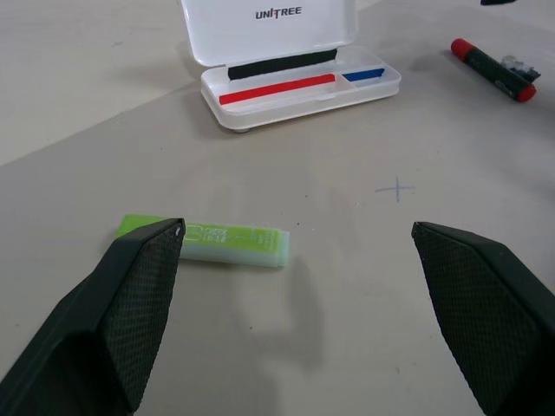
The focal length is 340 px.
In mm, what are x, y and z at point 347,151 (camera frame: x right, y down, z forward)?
(56, -47, 275)

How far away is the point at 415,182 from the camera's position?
25.1cm

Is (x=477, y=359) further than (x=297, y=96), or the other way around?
(x=297, y=96)

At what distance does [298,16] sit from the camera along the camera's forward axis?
12.64 inches

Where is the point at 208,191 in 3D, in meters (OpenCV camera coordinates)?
(-0.049, -0.013, 0.244)

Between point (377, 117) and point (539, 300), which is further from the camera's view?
point (377, 117)

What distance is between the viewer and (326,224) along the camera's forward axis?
0.227m

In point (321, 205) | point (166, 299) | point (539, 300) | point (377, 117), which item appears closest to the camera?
point (539, 300)

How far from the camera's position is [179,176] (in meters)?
0.254

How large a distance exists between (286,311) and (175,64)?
30.4 cm

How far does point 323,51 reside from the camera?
34.6cm

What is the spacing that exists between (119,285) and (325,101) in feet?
0.876

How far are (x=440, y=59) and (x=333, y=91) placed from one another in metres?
0.164

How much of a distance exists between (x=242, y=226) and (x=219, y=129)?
0.377ft

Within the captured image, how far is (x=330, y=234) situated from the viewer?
0.222 m

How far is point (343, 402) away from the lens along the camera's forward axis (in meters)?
0.154

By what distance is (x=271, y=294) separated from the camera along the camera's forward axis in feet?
0.628

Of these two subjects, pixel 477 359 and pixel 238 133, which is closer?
pixel 477 359

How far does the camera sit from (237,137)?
286 mm

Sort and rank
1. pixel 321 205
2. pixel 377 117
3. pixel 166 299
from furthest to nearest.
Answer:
pixel 377 117
pixel 321 205
pixel 166 299

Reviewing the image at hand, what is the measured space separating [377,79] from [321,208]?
0.569ft

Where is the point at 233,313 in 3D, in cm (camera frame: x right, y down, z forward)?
(-2.3, 5.6, 18.3)

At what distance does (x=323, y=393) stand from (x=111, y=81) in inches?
13.63
